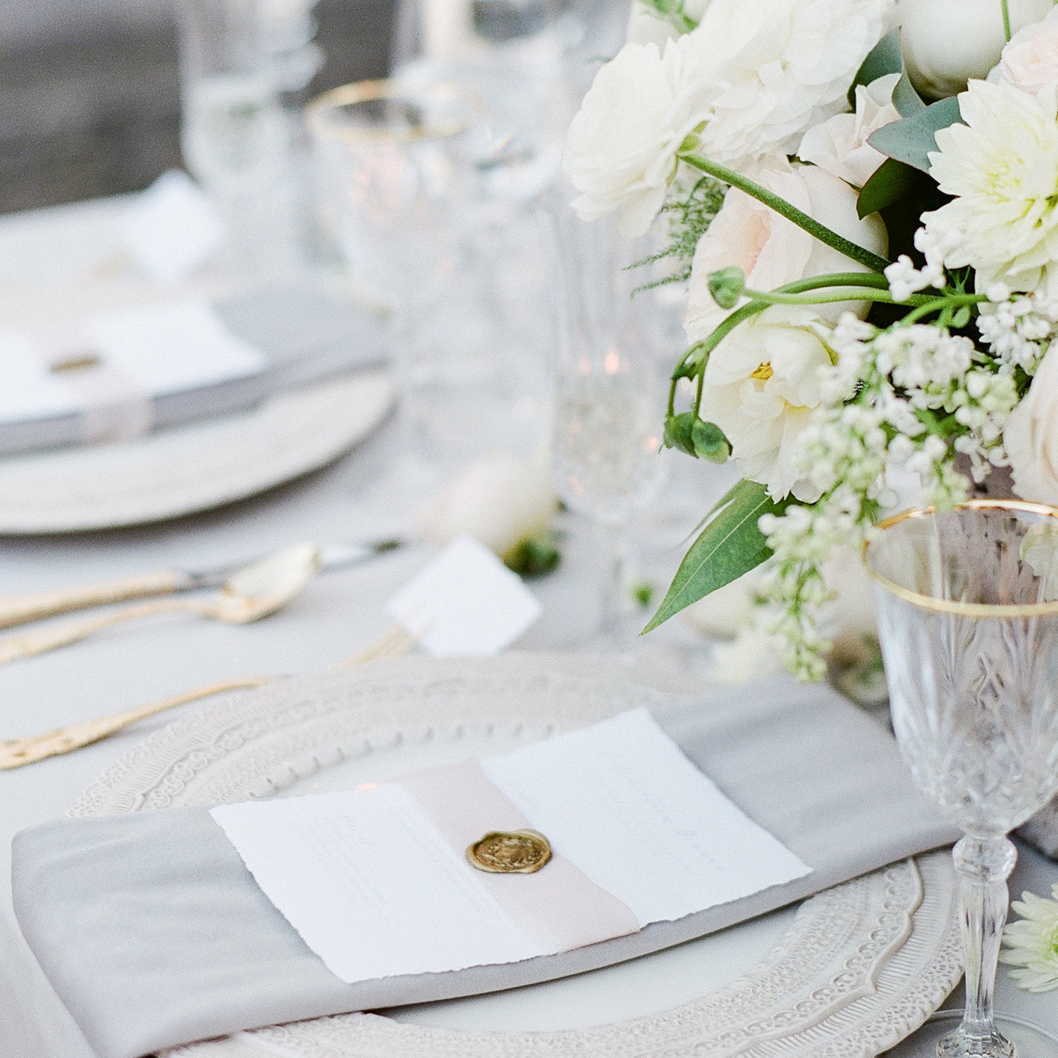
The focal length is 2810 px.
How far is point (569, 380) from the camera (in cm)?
128.9
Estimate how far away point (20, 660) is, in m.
1.297
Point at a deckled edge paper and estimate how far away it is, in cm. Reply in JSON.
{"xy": [470, 916], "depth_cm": 102.1}
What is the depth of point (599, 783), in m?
1.109
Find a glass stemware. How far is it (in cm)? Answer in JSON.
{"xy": [984, 755], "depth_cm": 93.4}
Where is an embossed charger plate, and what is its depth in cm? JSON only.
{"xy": [569, 1024], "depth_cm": 98.2}
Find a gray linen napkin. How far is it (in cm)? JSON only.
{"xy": [244, 958], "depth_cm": 99.5}
